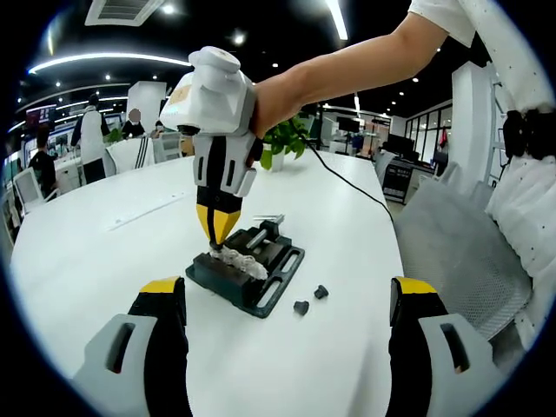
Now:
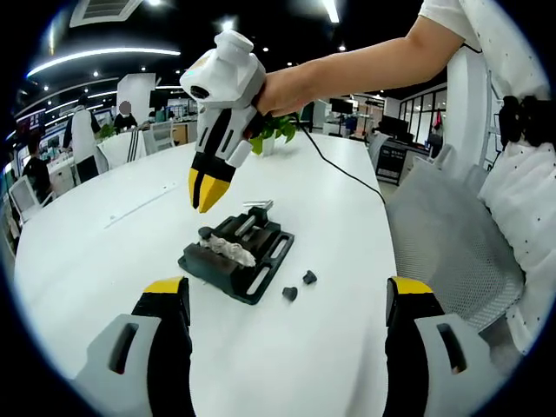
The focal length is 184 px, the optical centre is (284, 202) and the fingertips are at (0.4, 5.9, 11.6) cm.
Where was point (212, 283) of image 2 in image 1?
[221, 295]
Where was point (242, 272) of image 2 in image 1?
[253, 285]
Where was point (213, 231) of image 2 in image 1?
[225, 242]
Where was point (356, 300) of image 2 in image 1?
[365, 313]
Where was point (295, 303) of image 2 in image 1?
[306, 317]
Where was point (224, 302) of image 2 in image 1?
[233, 314]
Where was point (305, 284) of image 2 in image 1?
[316, 299]
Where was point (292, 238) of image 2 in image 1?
[302, 253]
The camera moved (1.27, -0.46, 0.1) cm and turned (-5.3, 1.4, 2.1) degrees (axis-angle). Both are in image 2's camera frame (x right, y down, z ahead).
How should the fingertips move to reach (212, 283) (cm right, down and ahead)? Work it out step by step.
Match in image 1: (221, 295)
Lens distortion: too large to triangulate
Depth ≈ 20.9 cm
Right of the camera ≈ -9.4 cm
Down from the camera ≈ 10.6 cm
From the fingertips = (right, down, depth) − fingertips = (-9.4, 10.6, 20.9) − (0.4, 5.9, 11.6) = (-9.8, 4.7, 9.3) cm
Would the fingertips close on that exact spot? no
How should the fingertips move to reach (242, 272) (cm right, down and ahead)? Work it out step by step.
Match in image 1: (253, 285)
Lens distortion: too large to triangulate
Depth ≈ 21.0 cm
Right of the camera ≈ -5.2 cm
Down from the camera ≈ 8.6 cm
From the fingertips = (right, down, depth) − fingertips = (-5.2, 8.6, 21.0) − (0.4, 5.9, 11.6) = (-5.6, 2.7, 9.4) cm
Would the fingertips close on that exact spot? no
